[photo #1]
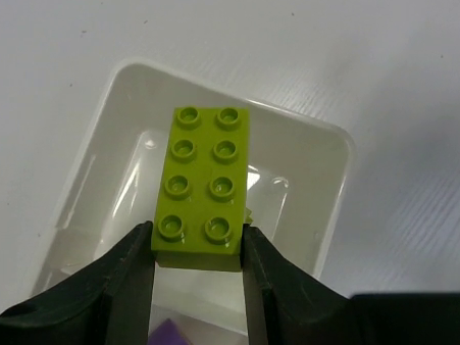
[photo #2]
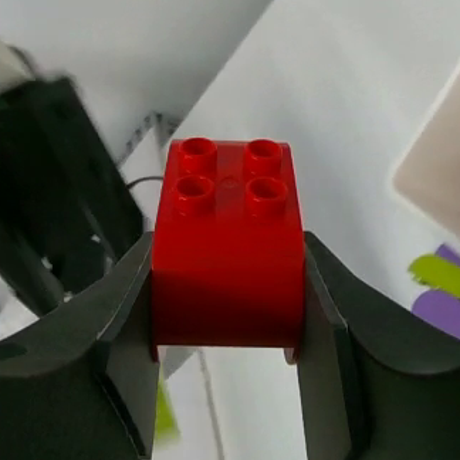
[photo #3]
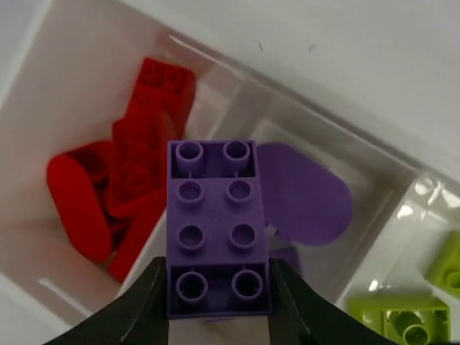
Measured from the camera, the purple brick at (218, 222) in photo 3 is 141 millimetres away.
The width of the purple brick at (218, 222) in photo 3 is 31 millimetres.
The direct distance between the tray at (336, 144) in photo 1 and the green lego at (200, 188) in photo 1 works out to 115 millimetres.
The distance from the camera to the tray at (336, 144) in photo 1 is 227 millimetres.
